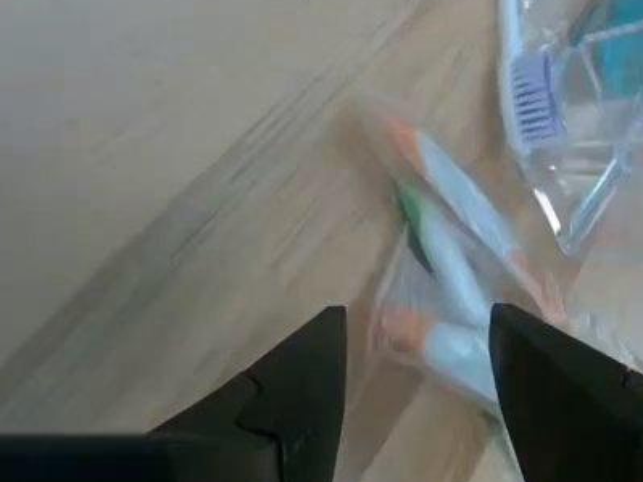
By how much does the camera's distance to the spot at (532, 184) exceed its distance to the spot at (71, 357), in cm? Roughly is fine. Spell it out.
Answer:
Eight centimetres.
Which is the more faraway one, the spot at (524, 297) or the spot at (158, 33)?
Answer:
The spot at (524, 297).
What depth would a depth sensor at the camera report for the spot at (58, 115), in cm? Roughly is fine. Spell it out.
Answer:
Ten centimetres.
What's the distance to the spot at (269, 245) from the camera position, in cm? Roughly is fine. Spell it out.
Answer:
Twelve centimetres.
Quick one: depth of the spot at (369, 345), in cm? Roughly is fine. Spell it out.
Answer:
Fourteen centimetres.
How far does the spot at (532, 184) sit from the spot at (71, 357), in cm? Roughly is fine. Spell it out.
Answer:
Fifteen centimetres.
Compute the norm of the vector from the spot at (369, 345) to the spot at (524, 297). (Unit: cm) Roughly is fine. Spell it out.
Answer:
Six centimetres.
